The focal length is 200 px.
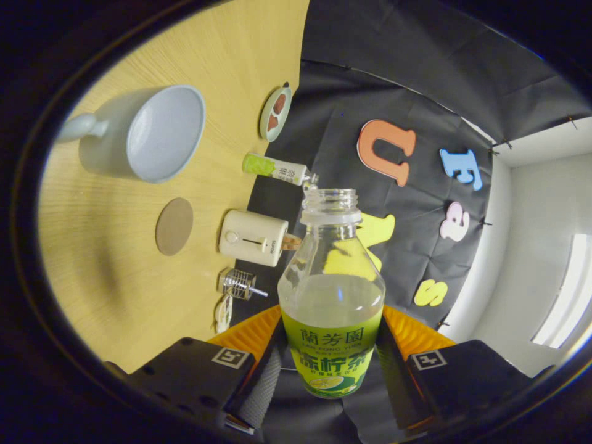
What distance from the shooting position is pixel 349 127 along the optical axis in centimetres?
72.3

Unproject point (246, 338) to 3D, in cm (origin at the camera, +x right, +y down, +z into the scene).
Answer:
(-3.2, 7.5, 9.2)

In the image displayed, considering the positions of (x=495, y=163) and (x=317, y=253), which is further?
(x=495, y=163)

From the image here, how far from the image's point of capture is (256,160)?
1.654 ft

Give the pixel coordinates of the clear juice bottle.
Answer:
(331, 290)

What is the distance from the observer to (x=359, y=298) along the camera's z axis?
0.301 feet

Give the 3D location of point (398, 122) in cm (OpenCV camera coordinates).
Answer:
(44.8, -54.4, 72.1)

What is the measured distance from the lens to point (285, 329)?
0.111 m

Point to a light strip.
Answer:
(570,290)

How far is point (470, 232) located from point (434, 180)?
0.466 meters

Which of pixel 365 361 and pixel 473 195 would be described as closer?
pixel 365 361

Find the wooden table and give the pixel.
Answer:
(113, 290)

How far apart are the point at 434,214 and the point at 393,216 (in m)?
0.255

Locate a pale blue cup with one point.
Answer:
(147, 132)

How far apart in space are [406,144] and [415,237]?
0.514 m

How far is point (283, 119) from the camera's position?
2.039ft

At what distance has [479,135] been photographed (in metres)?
0.720

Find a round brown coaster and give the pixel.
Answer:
(174, 226)

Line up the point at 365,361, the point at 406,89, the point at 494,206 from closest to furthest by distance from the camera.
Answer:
the point at 365,361
the point at 406,89
the point at 494,206

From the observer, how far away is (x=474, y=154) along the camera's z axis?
75.8cm

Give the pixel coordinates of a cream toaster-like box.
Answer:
[254,237]

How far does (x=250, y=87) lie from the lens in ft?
1.089

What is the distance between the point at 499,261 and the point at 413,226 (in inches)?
41.58
